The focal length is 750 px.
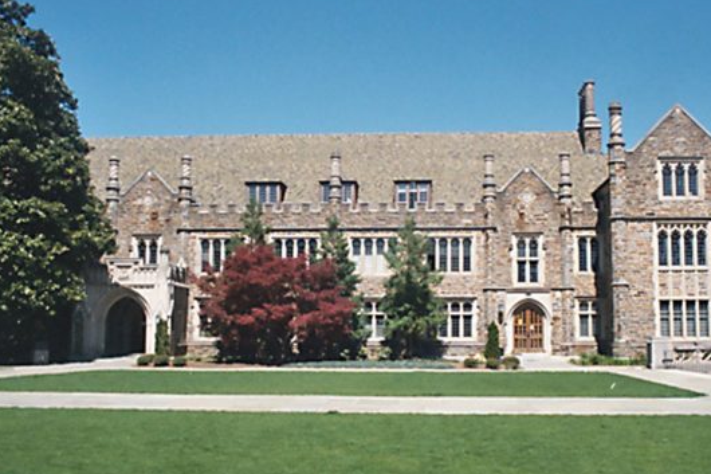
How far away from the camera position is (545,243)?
116 ft

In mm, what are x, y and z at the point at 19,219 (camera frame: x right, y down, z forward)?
(-12268, -634, 27727)

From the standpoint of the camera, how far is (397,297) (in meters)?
32.9

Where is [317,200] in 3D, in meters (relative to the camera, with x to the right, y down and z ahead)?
(-1.95, -1.85, 38.38)

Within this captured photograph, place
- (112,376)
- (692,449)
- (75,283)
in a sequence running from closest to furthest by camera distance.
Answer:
(692,449) < (112,376) < (75,283)

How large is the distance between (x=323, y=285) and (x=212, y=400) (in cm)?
1632

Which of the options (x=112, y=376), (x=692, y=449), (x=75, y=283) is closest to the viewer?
(x=692, y=449)

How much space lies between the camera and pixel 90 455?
9106 millimetres

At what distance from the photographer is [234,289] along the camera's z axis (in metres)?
30.9

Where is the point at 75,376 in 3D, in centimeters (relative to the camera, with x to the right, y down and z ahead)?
(-857, 428, 2317)

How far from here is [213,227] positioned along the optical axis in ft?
121

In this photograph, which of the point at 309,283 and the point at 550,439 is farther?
the point at 309,283

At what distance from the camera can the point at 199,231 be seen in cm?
3707

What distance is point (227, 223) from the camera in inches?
1454

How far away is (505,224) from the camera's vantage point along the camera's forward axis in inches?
1402

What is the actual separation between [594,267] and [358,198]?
12.2 meters

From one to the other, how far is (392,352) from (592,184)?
13.6m

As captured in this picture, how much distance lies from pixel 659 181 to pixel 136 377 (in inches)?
943

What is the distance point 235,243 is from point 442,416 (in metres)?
22.9

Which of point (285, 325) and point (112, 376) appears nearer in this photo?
point (112, 376)

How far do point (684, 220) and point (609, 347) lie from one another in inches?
260

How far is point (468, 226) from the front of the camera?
35794 mm
